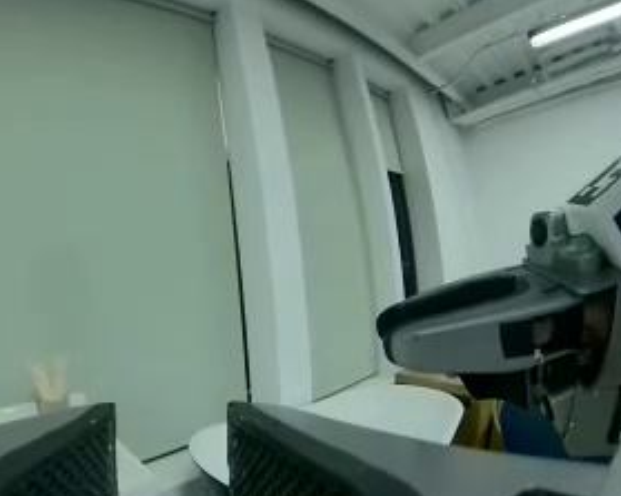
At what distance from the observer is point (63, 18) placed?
986mm

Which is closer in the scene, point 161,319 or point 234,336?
point 161,319

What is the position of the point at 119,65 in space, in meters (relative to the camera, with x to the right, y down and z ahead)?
(-0.762, -0.813, 1.177)

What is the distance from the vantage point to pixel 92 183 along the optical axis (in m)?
1.04

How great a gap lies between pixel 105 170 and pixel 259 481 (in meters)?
1.30

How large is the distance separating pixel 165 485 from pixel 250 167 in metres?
1.38

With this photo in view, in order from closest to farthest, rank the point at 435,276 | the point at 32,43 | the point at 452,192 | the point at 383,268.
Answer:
the point at 32,43 → the point at 383,268 → the point at 435,276 → the point at 452,192

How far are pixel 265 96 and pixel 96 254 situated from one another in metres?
1.13

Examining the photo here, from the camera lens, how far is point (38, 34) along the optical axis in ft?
2.95

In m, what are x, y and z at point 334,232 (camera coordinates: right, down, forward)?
(0.151, -0.095, 2.160)

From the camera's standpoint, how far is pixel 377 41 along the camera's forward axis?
249.5 cm

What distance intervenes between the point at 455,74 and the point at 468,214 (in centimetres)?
147.4

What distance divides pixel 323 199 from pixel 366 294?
71.6cm

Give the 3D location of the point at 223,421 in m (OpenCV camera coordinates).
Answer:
(-0.343, 0.790, 1.402)

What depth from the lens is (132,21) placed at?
125.2 centimetres

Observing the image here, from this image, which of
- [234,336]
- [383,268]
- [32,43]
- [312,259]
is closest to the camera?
[32,43]

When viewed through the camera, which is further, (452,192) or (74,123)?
(452,192)

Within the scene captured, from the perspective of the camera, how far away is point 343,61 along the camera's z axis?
2425mm

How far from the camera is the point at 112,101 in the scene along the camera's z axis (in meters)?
1.14

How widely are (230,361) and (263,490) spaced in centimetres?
148.1

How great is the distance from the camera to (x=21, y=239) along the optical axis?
821mm

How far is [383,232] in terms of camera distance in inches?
92.82
